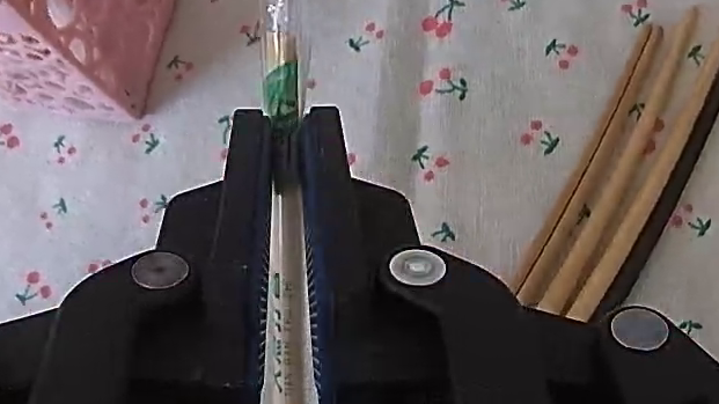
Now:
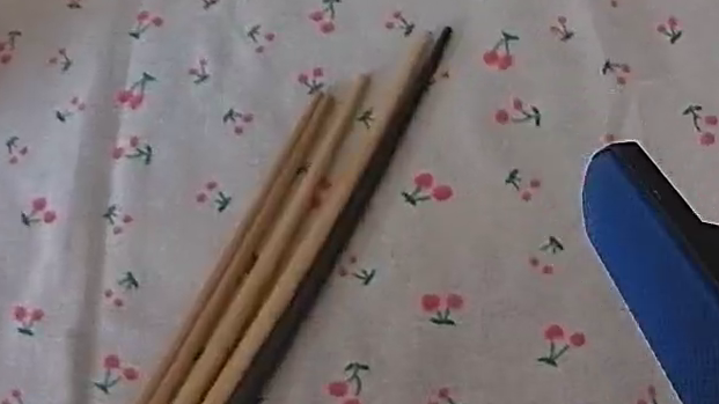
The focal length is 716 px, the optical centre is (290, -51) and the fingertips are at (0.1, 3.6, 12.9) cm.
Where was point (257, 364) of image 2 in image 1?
[593, 323]
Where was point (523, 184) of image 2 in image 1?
out of view
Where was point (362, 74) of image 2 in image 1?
[690, 6]
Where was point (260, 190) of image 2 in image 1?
[592, 130]
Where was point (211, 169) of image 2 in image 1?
[535, 106]
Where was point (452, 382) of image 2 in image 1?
out of view
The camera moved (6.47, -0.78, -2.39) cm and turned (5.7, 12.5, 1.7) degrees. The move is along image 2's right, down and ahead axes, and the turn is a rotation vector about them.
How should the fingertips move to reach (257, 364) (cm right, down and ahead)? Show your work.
In image 1: (593, 323)
Lens distortion: too large to triangulate
Estimated depth ≈ 20.6 cm
Right of the camera ≈ -1.1 cm
Down from the camera ≈ 13.6 cm
From the fingertips = (right, down, depth) − fingertips = (-1.1, 13.6, 20.6) − (0.1, 3.6, 12.9) = (-1.2, 10.0, 7.7) cm
Would the fingertips close on that exact spot? no
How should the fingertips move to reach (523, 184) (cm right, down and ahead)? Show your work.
In image 1: out of view, so can't triangulate
Estimated depth ≈ 23.7 cm
Right of the camera ≈ 8.3 cm
Down from the camera ≈ 8.4 cm
From the fingertips = (right, down, depth) − fingertips = (8.3, 8.4, 23.7) − (0.1, 3.6, 12.9) = (8.2, 4.8, 10.8) cm
Would the fingertips close on that exact spot? no
